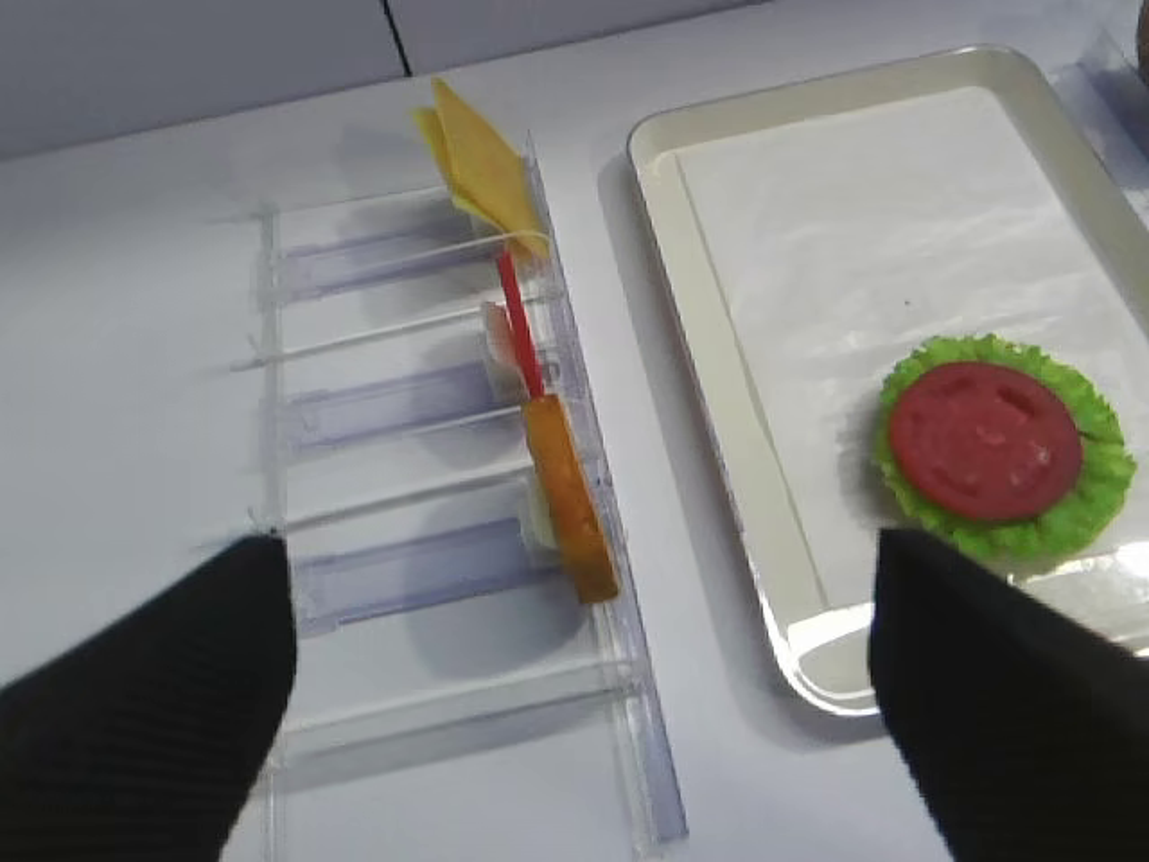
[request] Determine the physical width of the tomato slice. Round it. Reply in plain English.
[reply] Just about 8 cm.
